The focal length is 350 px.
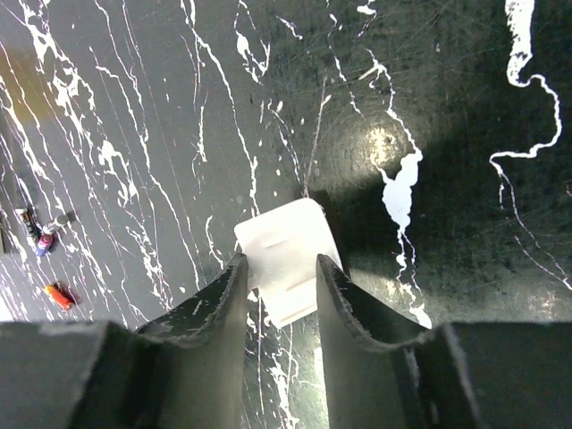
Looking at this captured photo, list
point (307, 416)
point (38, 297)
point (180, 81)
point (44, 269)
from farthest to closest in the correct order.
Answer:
1. point (38, 297)
2. point (44, 269)
3. point (307, 416)
4. point (180, 81)

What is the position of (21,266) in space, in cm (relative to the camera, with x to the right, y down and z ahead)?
(-35.5, 6.4, 45.8)

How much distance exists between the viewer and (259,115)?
0.483 feet

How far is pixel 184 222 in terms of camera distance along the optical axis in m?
0.207

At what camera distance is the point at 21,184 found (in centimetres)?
34.4

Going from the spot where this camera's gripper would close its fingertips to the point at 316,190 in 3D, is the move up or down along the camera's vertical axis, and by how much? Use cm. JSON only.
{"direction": "up", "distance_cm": 3.1}

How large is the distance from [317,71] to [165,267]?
172 mm

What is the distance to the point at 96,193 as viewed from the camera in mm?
259

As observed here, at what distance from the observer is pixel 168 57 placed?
165mm

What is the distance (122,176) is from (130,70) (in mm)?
72

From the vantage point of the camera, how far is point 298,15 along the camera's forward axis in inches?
4.79

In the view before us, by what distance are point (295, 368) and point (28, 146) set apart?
0.290 m

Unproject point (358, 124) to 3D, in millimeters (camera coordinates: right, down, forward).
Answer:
(25, -33, 124)

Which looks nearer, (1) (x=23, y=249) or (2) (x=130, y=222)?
(2) (x=130, y=222)

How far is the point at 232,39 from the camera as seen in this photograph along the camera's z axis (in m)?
0.141

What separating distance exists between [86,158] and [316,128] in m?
0.193

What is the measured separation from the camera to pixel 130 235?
253 millimetres

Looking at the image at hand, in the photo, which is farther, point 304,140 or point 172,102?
point 172,102

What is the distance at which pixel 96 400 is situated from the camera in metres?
0.031

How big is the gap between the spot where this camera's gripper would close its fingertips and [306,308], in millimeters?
22

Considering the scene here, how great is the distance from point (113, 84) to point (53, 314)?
1.276ft

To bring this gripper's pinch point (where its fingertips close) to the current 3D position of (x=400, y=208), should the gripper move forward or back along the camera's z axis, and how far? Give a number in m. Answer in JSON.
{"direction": "back", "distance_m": 0.022}

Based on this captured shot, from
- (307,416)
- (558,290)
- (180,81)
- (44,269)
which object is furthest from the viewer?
(44,269)

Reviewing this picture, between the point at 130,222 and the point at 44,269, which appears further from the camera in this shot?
the point at 44,269

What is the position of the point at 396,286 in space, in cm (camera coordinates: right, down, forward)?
(4.3, 2.7, 14.0)

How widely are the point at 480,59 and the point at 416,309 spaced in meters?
0.091

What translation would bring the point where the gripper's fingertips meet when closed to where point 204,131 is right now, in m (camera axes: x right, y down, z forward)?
(-0.040, -0.061, 0.021)
